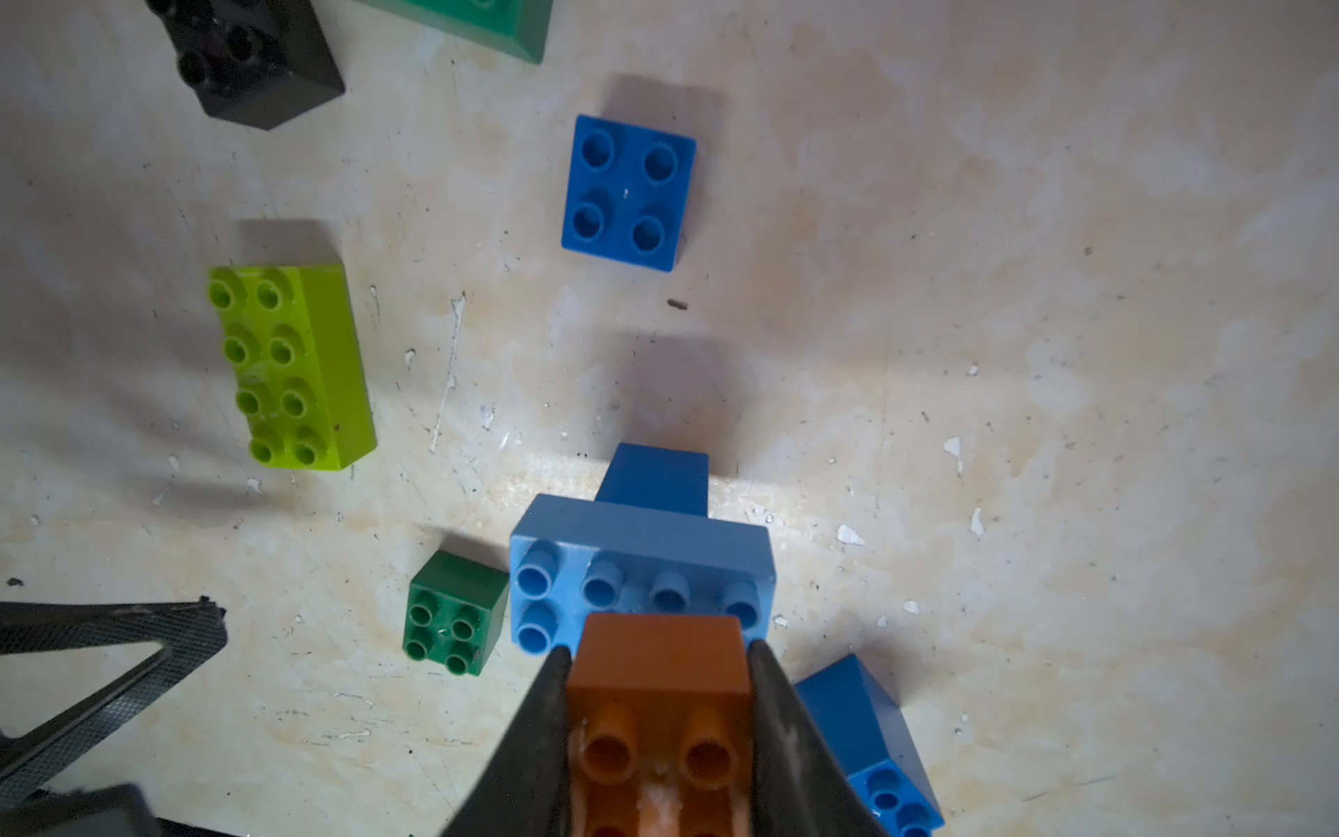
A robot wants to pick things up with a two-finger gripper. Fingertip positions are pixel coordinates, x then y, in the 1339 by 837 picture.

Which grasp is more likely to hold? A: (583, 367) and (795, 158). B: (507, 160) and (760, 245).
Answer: B

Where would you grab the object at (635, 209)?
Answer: [[543, 181], [726, 220]]

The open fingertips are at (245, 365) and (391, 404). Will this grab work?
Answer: Yes

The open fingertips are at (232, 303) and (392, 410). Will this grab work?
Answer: Yes

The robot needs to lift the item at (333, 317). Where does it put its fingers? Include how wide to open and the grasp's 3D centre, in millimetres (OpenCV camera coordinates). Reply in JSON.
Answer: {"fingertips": [[239, 246], [378, 473]], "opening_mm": 83, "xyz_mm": [-120, -12, 165]}

